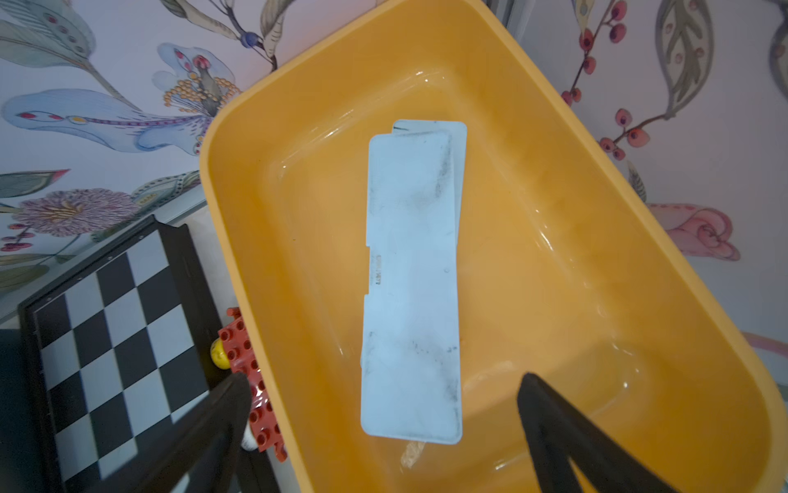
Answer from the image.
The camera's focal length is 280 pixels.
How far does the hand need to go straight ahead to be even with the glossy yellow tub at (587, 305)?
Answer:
around 108 mm
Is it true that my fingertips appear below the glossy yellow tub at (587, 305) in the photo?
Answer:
yes
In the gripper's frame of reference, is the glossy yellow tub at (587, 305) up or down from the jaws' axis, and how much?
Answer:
down by 53 mm
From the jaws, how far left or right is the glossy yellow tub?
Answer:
right by 156 mm
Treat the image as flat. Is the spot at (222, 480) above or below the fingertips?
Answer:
below
